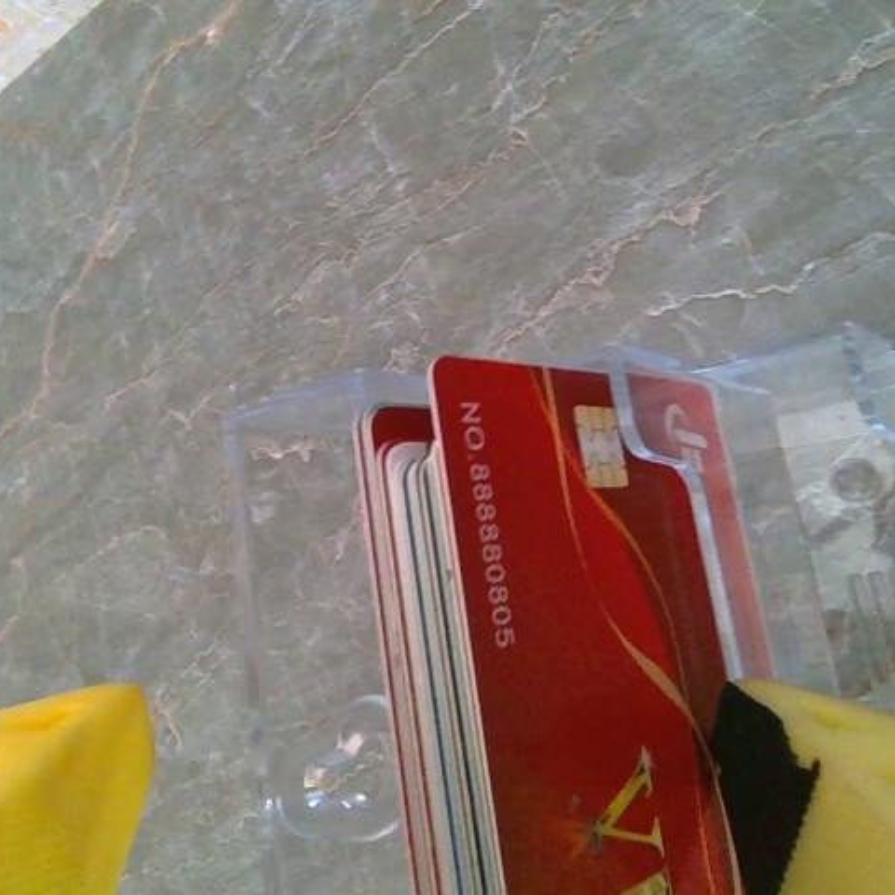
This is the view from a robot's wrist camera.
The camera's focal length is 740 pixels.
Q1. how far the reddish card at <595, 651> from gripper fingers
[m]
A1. approx. 0.024m

